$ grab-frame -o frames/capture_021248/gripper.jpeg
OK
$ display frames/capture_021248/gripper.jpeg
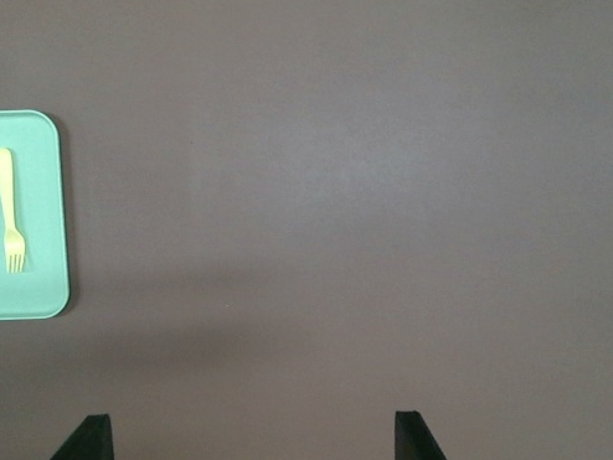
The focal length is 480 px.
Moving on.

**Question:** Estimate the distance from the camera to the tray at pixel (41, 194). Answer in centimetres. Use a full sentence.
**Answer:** The tray at pixel (41, 194) lies at roughly 59.8 cm from the camera.

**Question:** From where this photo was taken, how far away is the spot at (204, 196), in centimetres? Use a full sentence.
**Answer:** The image puts the spot at (204, 196) at a depth of 61.4 cm.

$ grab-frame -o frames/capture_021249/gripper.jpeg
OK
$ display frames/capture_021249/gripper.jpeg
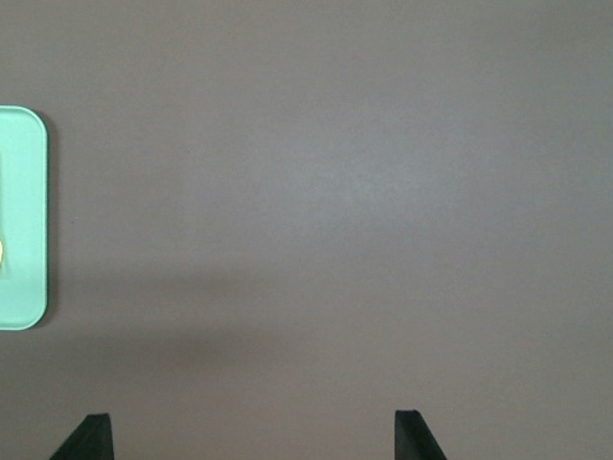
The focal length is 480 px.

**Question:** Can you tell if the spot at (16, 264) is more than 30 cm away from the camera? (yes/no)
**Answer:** yes

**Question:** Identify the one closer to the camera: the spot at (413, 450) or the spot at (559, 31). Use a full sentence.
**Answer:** Of the spot at (413, 450) and the spot at (559, 31), the shallower in depth is the spot at (413, 450).

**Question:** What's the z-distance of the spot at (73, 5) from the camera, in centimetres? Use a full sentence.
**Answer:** From the lens, the spot at (73, 5) is about 55.8 cm away.

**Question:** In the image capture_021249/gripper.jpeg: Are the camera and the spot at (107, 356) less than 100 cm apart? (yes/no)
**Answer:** yes

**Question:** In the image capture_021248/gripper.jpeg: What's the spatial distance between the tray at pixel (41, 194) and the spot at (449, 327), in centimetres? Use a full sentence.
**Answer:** The distance from the tray at pixel (41, 194) to the spot at (449, 327) is 55.9 cm.

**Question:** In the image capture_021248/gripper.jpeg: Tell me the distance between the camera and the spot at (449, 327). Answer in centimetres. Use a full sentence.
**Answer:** Measured from the camera, the spot at (449, 327) is 64.1 cm away.

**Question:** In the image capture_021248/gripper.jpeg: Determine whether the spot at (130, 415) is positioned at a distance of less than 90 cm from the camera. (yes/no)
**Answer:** yes

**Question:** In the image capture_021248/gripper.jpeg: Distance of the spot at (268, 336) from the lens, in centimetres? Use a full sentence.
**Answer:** The z-distance from the camera to the spot at (268, 336) is 62.7 cm.

